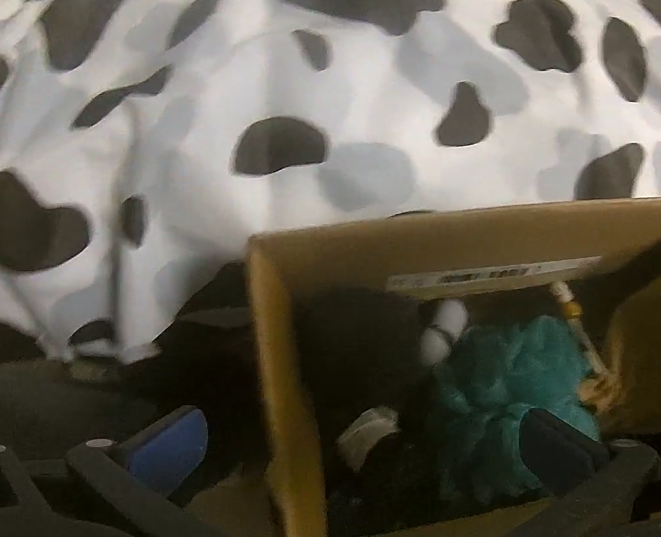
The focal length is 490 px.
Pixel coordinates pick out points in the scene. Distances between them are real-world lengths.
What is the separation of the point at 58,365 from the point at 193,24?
22.7 centimetres

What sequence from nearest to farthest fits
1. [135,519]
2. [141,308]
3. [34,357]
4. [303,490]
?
[135,519]
[303,490]
[141,308]
[34,357]

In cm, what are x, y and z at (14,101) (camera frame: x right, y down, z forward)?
(-19.7, -10.7, 24.6)

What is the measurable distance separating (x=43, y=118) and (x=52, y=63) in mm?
47

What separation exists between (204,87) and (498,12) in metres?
0.200

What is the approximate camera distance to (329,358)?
247 millimetres

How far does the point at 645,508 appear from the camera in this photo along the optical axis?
0.240 ft

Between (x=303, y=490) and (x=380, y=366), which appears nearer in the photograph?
(x=303, y=490)

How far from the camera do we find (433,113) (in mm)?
255

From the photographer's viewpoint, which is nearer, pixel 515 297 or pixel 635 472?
pixel 635 472

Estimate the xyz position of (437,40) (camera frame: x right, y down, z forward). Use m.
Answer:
(0.062, -0.139, 0.269)

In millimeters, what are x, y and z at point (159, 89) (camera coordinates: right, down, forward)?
(-90, -94, 233)

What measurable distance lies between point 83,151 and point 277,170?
0.348 feet

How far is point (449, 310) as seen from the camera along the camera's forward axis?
29.9cm

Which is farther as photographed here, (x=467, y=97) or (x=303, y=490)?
(x=467, y=97)

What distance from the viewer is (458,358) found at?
27.9 centimetres

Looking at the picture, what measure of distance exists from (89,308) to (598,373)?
29.9 cm

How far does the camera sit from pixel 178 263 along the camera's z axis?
25.2cm

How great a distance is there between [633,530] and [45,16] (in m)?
0.391

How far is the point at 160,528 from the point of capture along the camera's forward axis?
6.6 centimetres

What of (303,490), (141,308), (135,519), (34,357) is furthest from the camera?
(34,357)

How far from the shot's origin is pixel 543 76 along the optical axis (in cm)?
26.5

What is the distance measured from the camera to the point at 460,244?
0.223m
